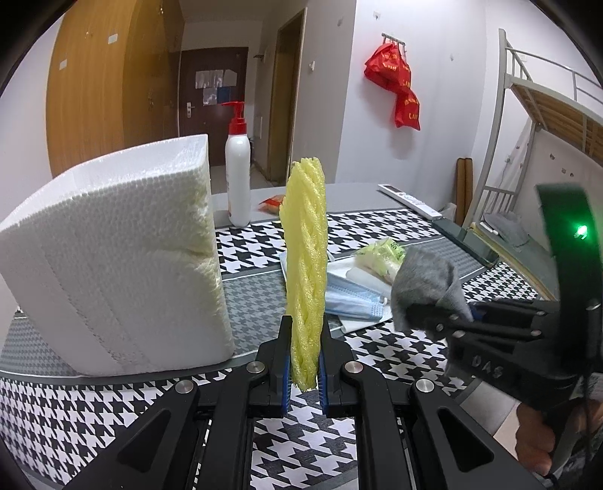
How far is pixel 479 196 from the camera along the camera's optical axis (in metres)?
1.065

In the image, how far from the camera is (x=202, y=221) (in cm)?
10.6

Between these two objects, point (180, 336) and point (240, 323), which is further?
point (240, 323)

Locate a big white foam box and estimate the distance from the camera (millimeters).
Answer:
[113, 264], 92 millimeters

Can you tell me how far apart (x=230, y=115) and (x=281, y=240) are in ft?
11.920

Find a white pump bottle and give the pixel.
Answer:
(237, 169)

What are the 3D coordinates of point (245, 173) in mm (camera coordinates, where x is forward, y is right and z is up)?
(316, -85, 130)

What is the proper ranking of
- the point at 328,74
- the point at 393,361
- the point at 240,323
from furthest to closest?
the point at 328,74
the point at 240,323
the point at 393,361

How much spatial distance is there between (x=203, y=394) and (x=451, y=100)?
2238 millimetres

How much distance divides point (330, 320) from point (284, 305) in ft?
0.167

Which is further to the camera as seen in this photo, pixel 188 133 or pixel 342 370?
pixel 188 133

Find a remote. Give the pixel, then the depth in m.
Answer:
(411,199), 0.504 m

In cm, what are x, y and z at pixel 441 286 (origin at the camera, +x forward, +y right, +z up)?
(16.2, 11.1, -1.9)

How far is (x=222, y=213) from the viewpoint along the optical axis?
0.399 meters

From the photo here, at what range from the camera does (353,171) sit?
1.406 m

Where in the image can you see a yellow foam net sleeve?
(305, 245)

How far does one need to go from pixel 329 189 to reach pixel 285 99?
240.6 centimetres

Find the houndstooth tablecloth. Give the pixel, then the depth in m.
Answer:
[377,354], 0.200 m

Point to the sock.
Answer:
(426, 279)

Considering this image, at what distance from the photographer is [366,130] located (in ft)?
4.116

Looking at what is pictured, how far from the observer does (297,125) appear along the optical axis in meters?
1.756

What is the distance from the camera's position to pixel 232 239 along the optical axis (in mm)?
334

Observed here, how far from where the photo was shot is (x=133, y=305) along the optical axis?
0.111 m
